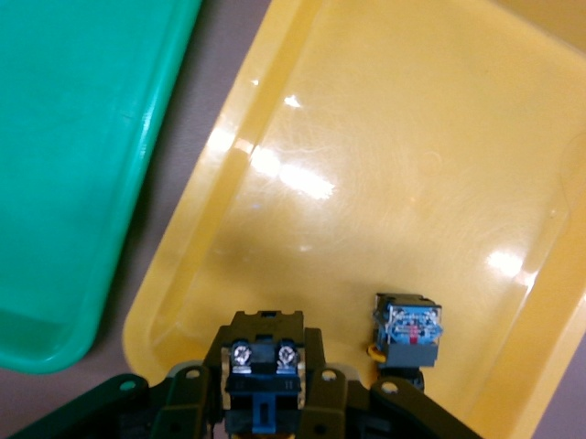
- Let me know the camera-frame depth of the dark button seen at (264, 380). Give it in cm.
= 11.4
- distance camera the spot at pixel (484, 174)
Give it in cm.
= 23.9
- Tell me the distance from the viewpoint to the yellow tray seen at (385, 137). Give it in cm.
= 23.0
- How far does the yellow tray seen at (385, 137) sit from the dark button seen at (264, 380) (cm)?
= 17.2
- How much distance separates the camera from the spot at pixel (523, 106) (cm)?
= 23.8
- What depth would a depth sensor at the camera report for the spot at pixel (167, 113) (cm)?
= 21.8
